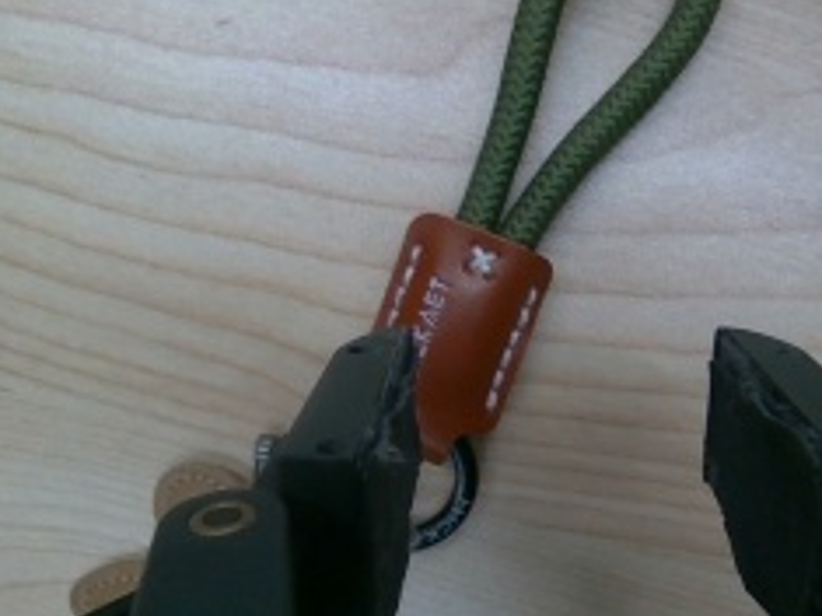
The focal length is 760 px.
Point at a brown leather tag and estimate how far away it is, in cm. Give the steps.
Pixel: (470, 323)
Edge pixels: (380, 316), (515, 366)
Size in the image = √((515 − 380)² + (366 − 316)²) = 144 px
Actual size ≈ 2.4 cm
Distance = focal length × actual size ÷ size in the image = 760 × 2.4 ÷ 144 = 12.7 cm
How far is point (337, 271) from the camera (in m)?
0.14
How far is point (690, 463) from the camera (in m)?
0.13
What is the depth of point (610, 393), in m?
0.13
